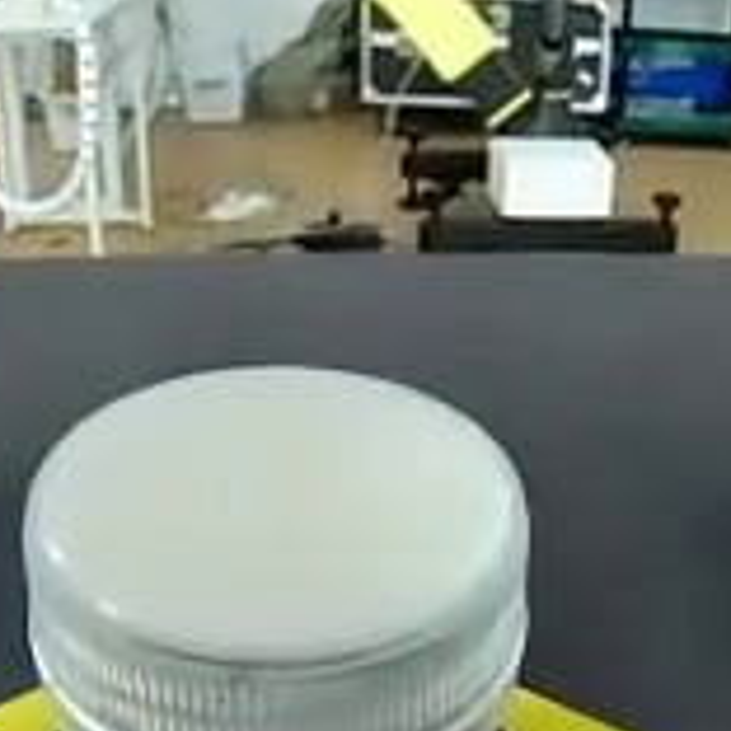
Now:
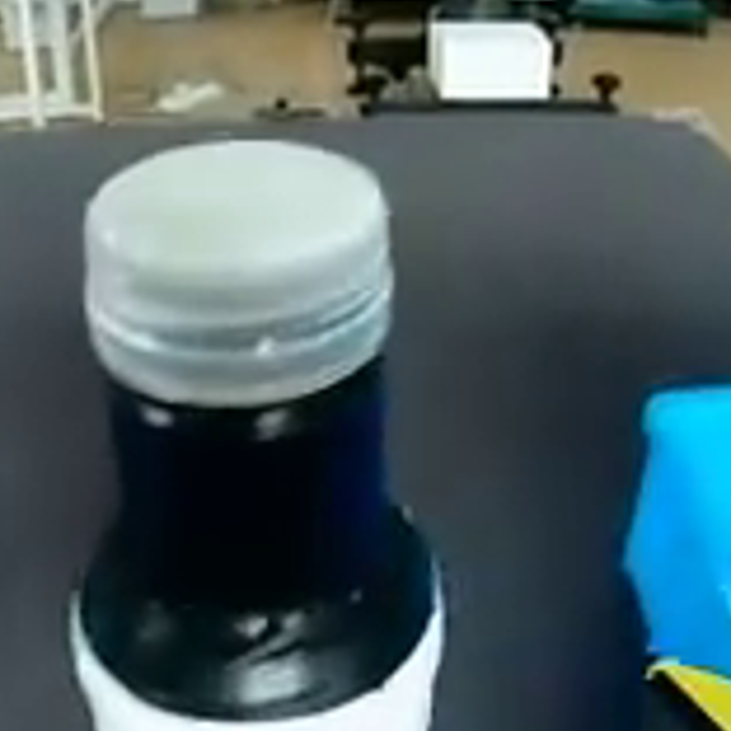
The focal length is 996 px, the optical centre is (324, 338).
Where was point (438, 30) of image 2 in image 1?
[498, 146]
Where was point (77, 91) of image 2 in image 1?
[126, 196]
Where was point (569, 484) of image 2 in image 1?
out of view
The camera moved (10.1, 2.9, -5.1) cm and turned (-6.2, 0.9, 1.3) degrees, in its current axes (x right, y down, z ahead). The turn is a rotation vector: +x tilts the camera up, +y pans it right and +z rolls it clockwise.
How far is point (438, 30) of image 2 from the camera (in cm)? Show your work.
Same point in image 1: (498, 146)
Lens distortion: too large to triangulate
Depth by eye ≈ 251.6 cm
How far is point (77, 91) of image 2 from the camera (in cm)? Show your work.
Same point in image 1: (126, 196)
Lens distortion: too large to triangulate
Depth by eye ≈ 298.3 cm
